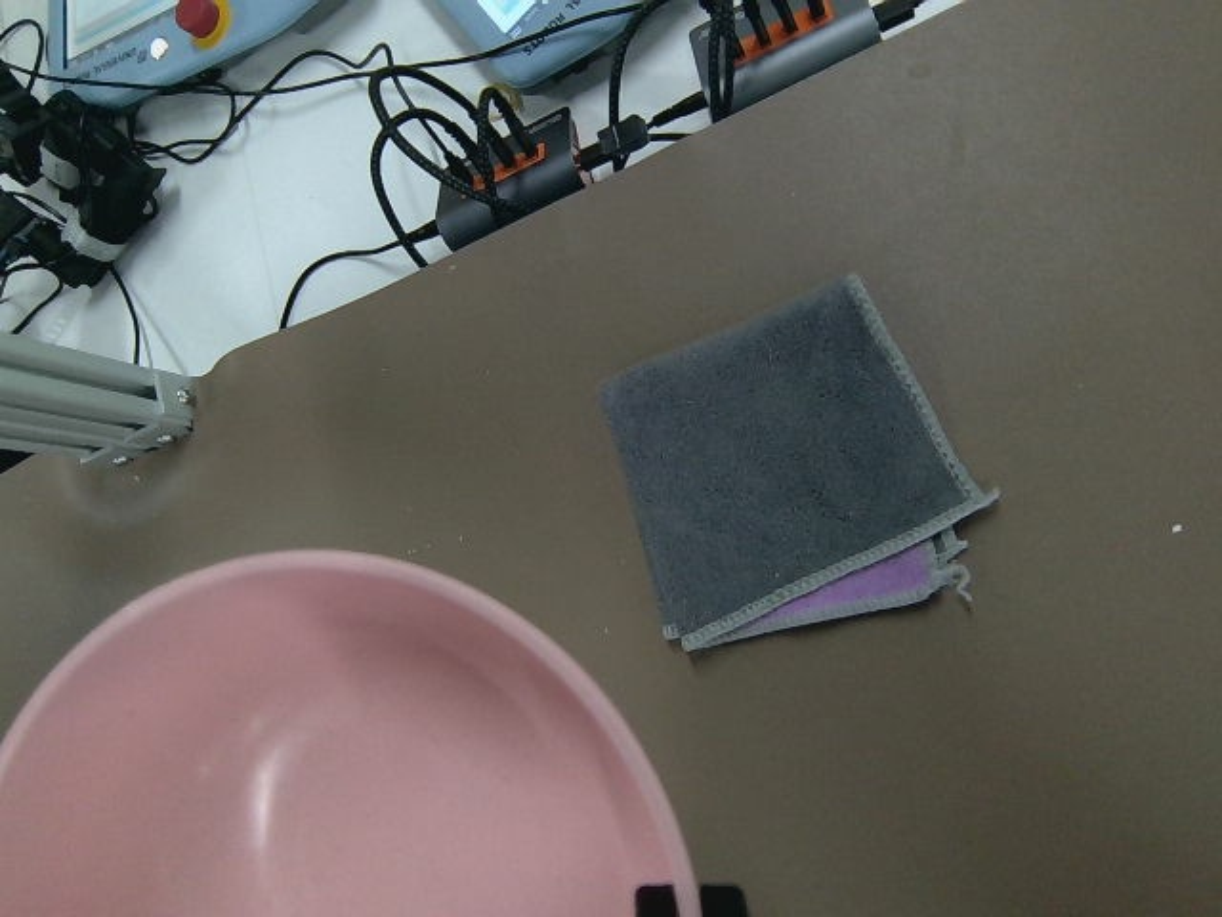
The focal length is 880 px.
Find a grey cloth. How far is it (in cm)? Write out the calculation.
Position in the image: (787, 453)
Endpoints: (638, 523), (918, 385)
Span in the image = √((918 − 638)² + (523 − 385)²) = 312 px
Real span ≈ 12.6 cm
Depth = focal length × real span ÷ span in the image = 880 × 12.6 ÷ 312 = 35.5 cm
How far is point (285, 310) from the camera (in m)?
0.61
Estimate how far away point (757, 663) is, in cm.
36.0
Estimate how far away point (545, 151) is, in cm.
51.4
